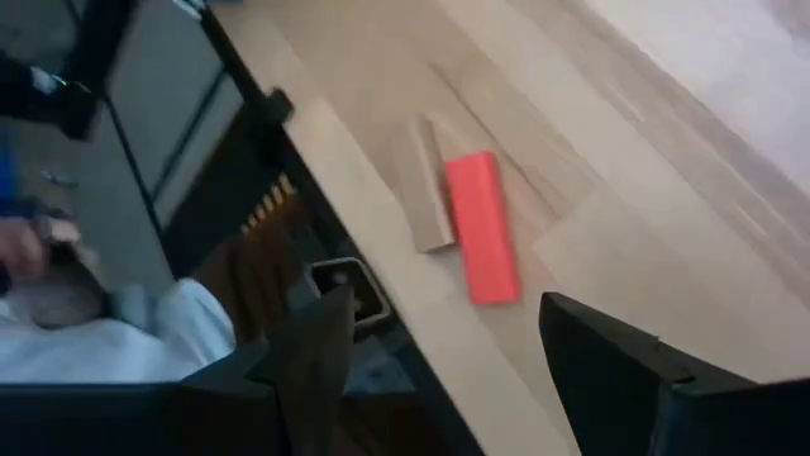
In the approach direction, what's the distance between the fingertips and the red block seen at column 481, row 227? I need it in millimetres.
102 millimetres
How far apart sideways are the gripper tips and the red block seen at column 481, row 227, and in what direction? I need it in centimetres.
2.8 centimetres right
